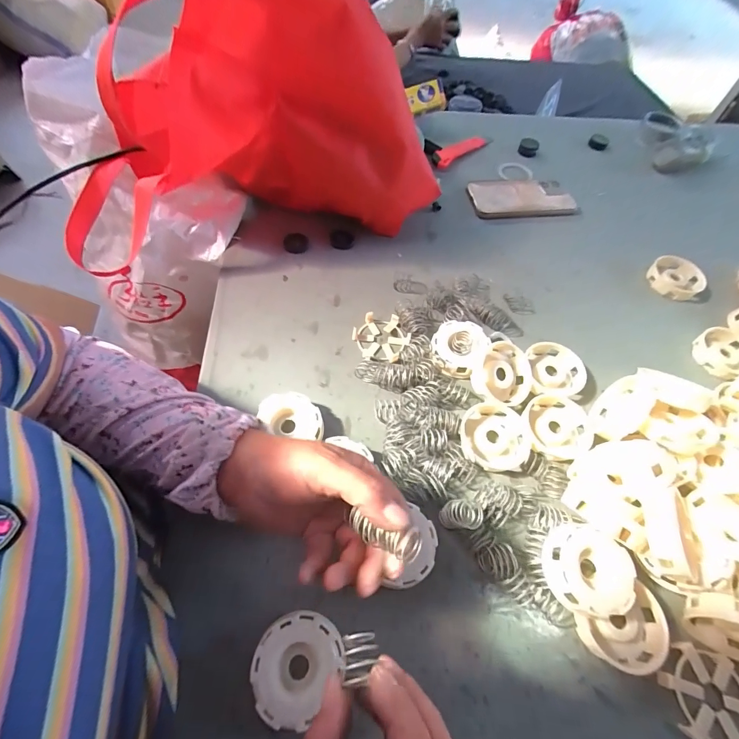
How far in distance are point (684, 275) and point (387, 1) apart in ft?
4.434

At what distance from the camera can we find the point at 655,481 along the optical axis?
29.7 cm

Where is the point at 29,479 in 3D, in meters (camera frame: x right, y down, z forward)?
(-0.181, 0.059, 0.196)

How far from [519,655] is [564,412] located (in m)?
0.229

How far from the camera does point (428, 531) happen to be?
314mm

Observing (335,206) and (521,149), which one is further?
(521,149)

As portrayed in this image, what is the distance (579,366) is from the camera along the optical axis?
430 mm

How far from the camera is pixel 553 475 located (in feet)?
1.186

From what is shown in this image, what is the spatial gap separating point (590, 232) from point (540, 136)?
10.51 inches

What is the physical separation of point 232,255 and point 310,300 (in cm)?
13.5

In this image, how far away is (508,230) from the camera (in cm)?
56.1

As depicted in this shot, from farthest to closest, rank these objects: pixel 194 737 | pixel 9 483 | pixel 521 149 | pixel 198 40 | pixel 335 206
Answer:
1. pixel 521 149
2. pixel 335 206
3. pixel 198 40
4. pixel 194 737
5. pixel 9 483

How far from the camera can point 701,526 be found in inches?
12.25

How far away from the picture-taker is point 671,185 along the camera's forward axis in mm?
644

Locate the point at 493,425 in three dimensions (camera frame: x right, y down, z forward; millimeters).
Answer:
(131, 59, 389)

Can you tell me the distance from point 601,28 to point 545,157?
1392mm

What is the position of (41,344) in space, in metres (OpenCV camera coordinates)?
(-0.242, -0.018, 0.271)

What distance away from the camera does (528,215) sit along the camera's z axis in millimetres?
577

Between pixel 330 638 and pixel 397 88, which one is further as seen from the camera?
pixel 397 88

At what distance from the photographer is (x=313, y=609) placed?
0.295m

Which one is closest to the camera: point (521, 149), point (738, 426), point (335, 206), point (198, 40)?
point (198, 40)

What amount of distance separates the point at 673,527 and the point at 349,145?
1.553 ft

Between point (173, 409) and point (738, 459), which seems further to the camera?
point (738, 459)
